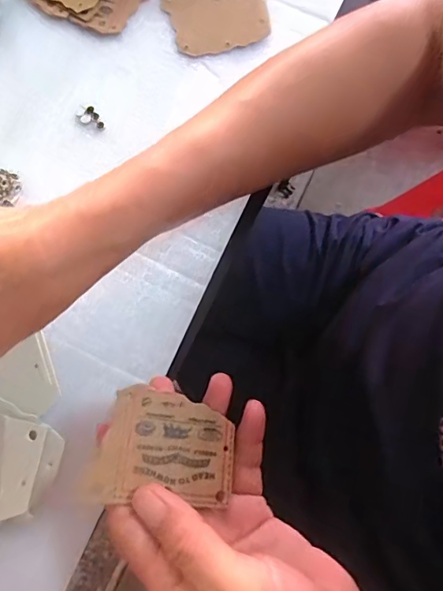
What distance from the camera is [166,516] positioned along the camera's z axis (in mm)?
233

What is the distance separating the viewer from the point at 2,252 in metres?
0.202

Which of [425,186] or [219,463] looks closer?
[219,463]

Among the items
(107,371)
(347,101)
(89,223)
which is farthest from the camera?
(107,371)

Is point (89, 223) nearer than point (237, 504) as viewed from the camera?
Yes

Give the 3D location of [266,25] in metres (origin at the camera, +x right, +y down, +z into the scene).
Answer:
(0.034, -0.202, 0.345)

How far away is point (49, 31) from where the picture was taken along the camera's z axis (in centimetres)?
32.1

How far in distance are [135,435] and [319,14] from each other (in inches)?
12.74

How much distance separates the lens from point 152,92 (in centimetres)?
32.1

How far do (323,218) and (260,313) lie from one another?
12.0 centimetres

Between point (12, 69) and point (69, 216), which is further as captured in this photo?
point (12, 69)

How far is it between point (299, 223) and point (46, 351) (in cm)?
29.9

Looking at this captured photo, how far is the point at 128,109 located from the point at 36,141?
0.067 meters

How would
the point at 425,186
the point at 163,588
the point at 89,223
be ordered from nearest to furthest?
the point at 89,223 → the point at 163,588 → the point at 425,186

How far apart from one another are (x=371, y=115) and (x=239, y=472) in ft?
0.689

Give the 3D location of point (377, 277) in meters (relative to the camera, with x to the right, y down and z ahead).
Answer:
(0.133, -0.017, 0.430)

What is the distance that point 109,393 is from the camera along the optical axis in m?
0.286

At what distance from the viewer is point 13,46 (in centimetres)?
31.6

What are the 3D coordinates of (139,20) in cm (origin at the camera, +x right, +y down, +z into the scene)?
(-6.0, -20.3, 33.2)

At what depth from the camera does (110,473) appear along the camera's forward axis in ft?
0.803

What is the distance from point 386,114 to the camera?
27.0 cm

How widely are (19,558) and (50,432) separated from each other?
0.227 feet

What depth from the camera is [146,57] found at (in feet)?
1.071
